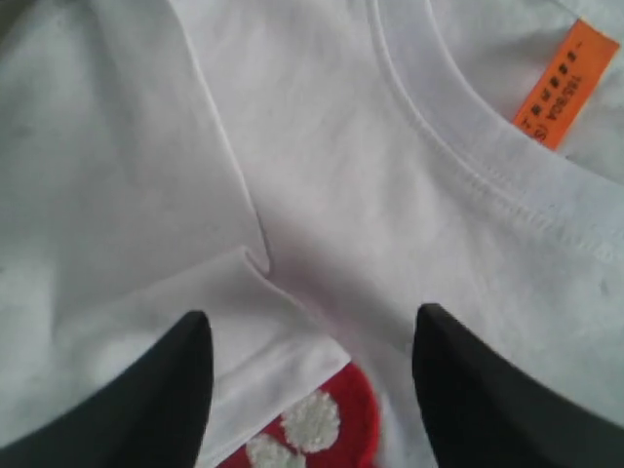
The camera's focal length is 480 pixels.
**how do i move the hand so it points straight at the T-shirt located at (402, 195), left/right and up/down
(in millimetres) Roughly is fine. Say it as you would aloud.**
Right by twenty-seven millimetres, up by twenty-seven millimetres.

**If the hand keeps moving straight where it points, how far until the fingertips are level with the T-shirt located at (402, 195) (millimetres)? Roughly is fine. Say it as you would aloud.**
Forty millimetres.

